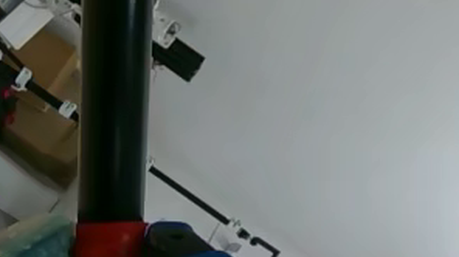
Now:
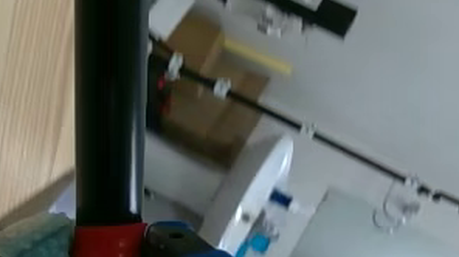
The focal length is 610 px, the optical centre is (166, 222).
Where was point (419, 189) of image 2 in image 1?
[240, 232]
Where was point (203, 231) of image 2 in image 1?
hidden
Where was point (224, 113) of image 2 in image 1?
[67, 133]
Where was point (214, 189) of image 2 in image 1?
[49, 207]
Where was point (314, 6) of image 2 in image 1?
[165, 46]
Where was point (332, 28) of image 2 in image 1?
[179, 71]
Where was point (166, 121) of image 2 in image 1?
[8, 132]
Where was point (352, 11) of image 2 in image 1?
[200, 57]
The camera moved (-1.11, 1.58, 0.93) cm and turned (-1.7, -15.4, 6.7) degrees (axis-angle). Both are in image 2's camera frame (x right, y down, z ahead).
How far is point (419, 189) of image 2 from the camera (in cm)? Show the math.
Match in image 1: (240, 232)
Lens distortion: small
With the camera's turn undone = (240, 232) rotated by (1.7, 15.4, -6.7) degrees = (416, 194)
Parallax in y = 194 - 189 = 5 px, too small to triangulate
Depth by eye ≈ 149.5 cm
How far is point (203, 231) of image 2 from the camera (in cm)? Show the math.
Match in image 1: hidden, so can't triangulate
Depth by eye ≈ 212.7 cm
